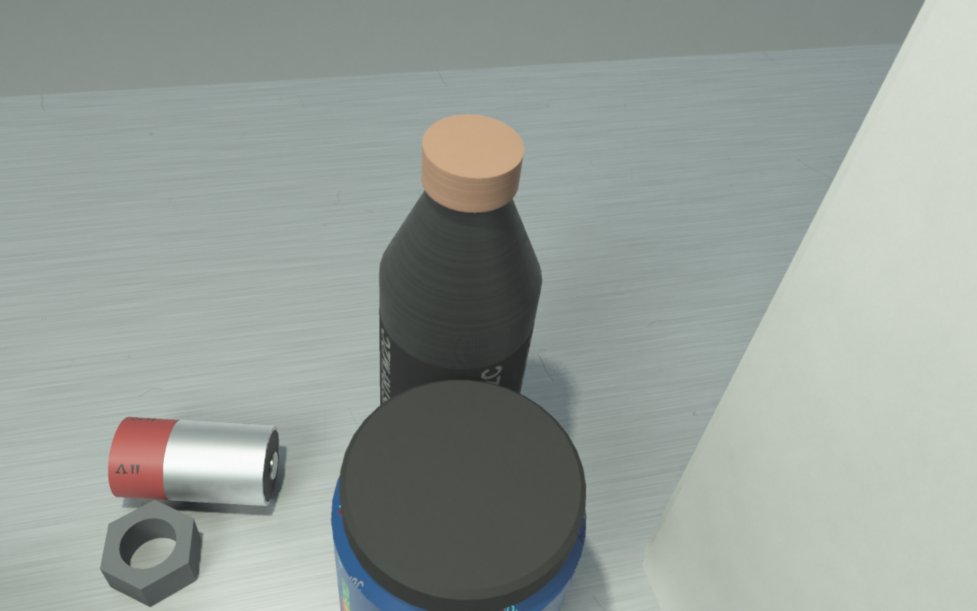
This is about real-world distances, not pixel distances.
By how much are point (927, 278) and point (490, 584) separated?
0.134 metres

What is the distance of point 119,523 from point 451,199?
19.6 cm

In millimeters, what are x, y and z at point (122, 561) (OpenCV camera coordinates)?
(-139, 97, 319)

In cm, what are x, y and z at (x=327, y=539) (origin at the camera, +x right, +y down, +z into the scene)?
(-6.7, 9.7, 35.0)

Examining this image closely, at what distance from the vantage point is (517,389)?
1.032ft

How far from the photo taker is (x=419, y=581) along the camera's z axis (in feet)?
0.751

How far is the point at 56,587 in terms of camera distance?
32.7cm

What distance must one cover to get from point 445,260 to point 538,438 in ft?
0.205

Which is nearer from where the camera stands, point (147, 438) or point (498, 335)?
point (498, 335)

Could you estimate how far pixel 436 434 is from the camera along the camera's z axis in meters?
0.260

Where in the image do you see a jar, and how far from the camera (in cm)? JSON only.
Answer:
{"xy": [458, 504], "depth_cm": 24.5}

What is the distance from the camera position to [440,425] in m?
0.262

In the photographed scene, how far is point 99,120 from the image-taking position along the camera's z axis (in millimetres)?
517

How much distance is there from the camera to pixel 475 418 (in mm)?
265

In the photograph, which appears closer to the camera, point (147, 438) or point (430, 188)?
point (430, 188)

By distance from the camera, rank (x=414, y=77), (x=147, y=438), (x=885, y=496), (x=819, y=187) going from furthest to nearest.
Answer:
(x=414, y=77) → (x=819, y=187) → (x=147, y=438) → (x=885, y=496)

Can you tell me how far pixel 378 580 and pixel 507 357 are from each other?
8.6 centimetres

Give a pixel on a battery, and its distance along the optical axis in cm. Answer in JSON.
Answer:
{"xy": [194, 461], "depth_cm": 33.4}

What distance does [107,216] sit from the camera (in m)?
0.463
